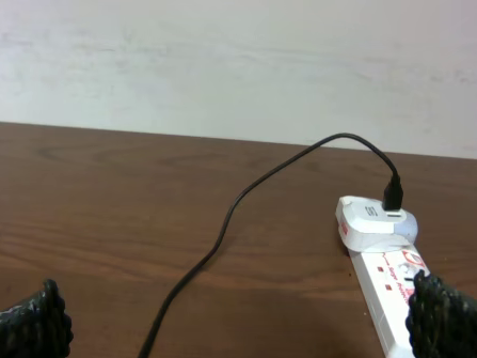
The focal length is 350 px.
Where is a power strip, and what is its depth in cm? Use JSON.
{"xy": [378, 233], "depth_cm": 32.4}
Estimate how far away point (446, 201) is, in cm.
47.1
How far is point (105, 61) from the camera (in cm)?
55.9
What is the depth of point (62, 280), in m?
0.321
